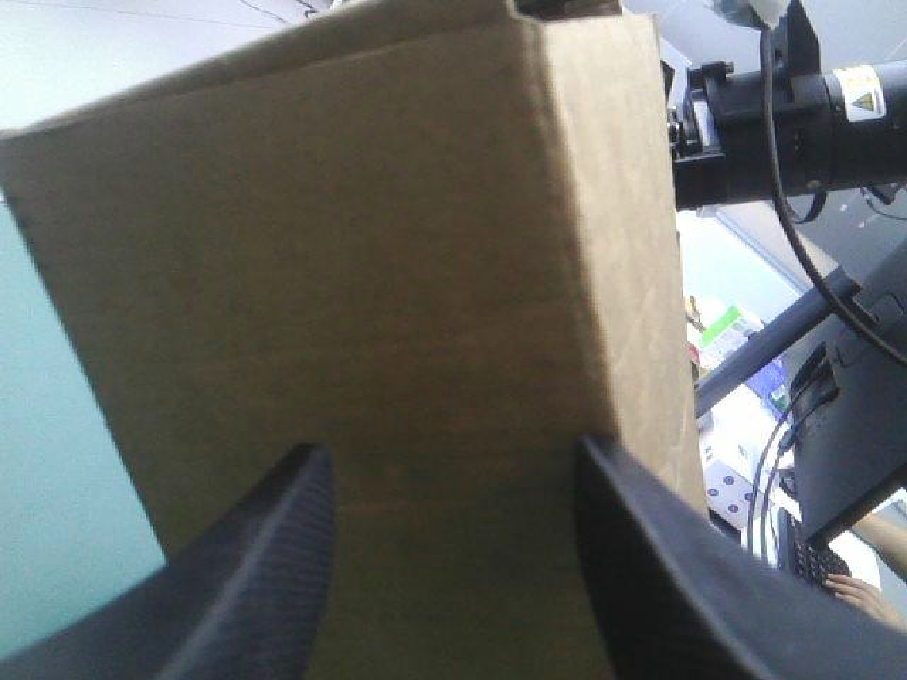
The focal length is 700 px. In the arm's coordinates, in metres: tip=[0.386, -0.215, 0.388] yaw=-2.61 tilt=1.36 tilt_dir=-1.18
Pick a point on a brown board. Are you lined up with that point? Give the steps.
Brown board: at (356, 255)
Spot straight below the gripper: (457, 489)
Gap right in the image ≈ -0.033 m
Gap up in the image ≈ 0.016 m
Image right, in the arm's axes = (cos(yaw), sin(yaw)) = (cos(-2.61), sin(-2.61)) = (-0.862, -0.507)
Image up, in the arm's axes = (-sin(yaw), cos(yaw)) = (0.507, -0.862)
Move = gap right · image right + gap up · image up = -0.033 · (-0.862, -0.507) + 0.016 · (0.507, -0.862) = (0.037, 0.003) m
Target = tip + move = (0.386, -0.215) + (0.037, 0.003) = (0.423, -0.212) m
Distance to move = √(0.037² + 0.003²) = 0.037 m
Lined up (within 0.02 m)? 0.037 ≥ 0.02, so no
